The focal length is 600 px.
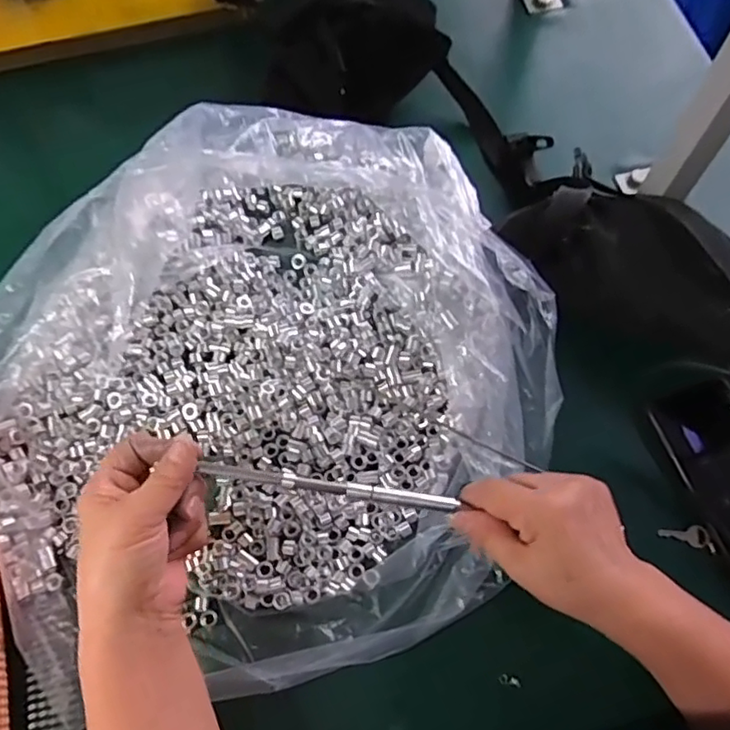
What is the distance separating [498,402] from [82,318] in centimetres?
34.2

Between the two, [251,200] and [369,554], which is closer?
[369,554]

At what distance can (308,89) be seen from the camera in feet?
1.959

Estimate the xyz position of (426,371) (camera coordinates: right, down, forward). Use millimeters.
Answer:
(51, 8, 489)

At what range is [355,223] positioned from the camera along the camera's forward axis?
55.7 centimetres

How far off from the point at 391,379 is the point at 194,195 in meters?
0.247

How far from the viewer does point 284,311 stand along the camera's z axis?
52.0cm

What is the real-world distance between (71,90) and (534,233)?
0.523 metres

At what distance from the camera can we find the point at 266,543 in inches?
17.37

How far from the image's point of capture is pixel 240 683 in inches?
15.26

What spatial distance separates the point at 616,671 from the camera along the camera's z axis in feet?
1.263

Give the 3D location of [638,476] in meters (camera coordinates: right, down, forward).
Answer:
(0.220, 0.091, 0.463)

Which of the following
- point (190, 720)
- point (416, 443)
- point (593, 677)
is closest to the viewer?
point (190, 720)

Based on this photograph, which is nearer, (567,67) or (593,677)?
(593,677)

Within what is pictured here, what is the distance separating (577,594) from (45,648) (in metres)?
0.370

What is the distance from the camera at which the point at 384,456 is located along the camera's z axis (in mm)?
470

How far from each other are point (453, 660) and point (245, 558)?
171mm

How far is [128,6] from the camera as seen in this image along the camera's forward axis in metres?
0.687

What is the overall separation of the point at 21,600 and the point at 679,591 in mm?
455

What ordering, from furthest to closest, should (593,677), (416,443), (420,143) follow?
(420,143)
(416,443)
(593,677)

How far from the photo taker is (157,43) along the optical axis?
0.679m

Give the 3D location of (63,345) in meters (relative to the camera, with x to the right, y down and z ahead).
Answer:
(-0.239, -0.012, 0.494)

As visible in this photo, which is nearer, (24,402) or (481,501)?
(481,501)
